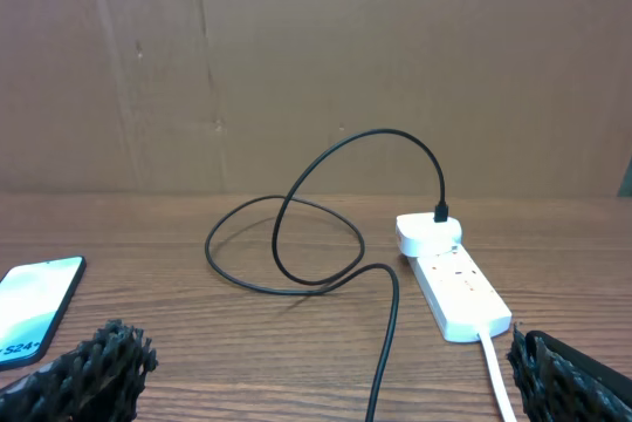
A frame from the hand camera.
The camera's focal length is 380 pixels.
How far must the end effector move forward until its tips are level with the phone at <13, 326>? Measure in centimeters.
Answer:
19
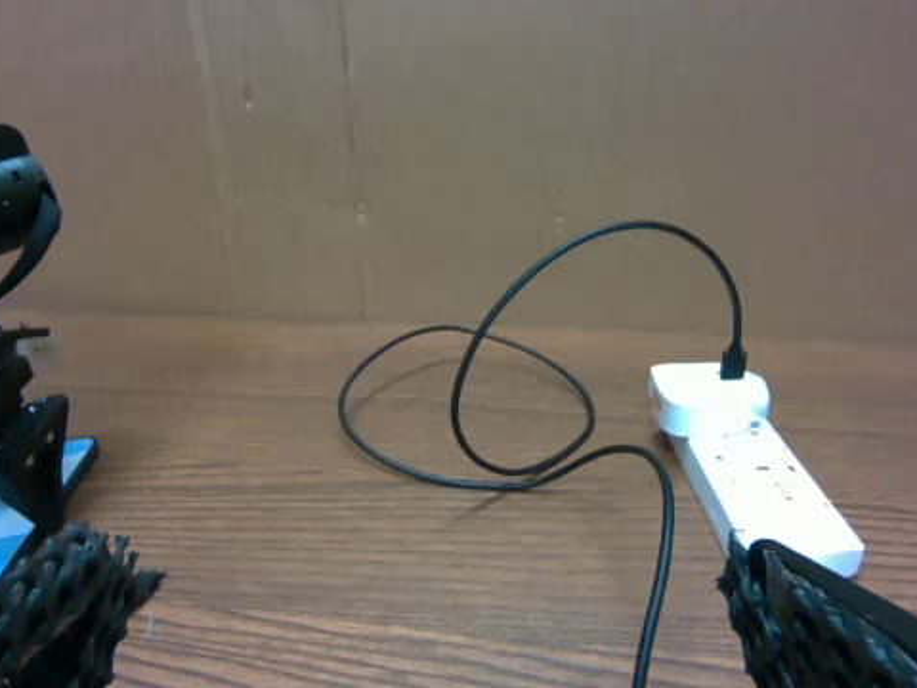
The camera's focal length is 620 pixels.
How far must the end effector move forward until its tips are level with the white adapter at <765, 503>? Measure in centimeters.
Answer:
20
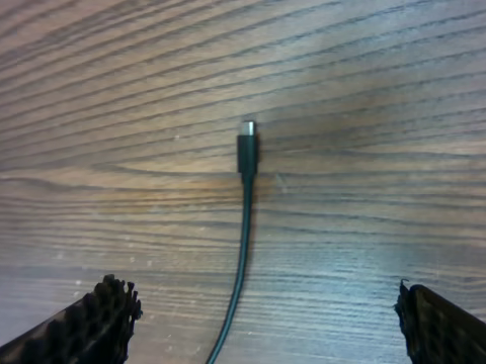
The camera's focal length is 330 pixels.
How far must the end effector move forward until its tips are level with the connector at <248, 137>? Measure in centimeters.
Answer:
9
